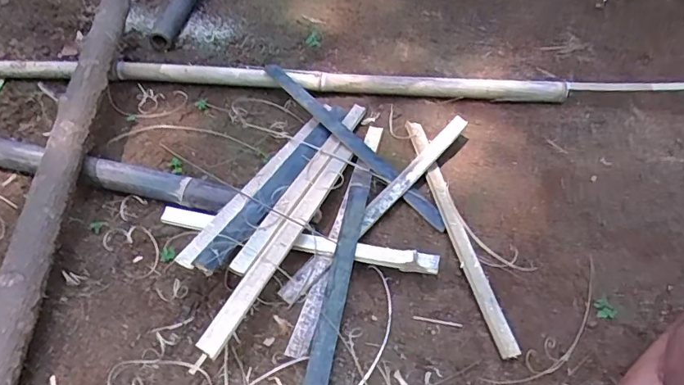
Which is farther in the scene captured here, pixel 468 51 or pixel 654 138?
pixel 468 51

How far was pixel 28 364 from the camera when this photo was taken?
61.7cm

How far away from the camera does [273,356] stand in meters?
0.654

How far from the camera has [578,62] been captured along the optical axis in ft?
3.404

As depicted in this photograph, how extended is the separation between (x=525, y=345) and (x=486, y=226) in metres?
0.199

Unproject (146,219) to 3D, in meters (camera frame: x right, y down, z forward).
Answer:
(-0.305, 0.043, 0.774)

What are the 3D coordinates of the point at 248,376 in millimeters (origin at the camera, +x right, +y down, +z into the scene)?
(-118, 233, 631)

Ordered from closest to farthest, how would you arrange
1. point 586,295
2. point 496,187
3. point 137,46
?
point 586,295
point 496,187
point 137,46

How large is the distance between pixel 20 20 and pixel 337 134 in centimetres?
72.2

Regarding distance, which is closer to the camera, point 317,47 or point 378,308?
point 378,308

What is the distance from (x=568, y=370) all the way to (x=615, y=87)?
56.7 cm

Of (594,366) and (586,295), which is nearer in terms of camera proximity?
(594,366)

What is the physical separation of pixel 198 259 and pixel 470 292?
1.255ft

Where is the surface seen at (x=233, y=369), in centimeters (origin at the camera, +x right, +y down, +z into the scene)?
(-13.9, 22.6, 63.6)

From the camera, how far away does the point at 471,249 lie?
0.751 metres

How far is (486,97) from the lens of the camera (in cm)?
96.3

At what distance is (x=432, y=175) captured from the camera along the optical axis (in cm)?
83.7

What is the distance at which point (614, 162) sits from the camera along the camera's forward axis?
0.873m

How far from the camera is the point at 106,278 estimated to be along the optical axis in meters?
0.704

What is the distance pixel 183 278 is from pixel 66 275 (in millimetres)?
161

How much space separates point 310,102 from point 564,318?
530mm

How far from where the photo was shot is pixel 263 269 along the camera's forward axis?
0.659 meters

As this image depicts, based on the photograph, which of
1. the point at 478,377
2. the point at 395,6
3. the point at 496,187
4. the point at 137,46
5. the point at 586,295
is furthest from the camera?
the point at 395,6
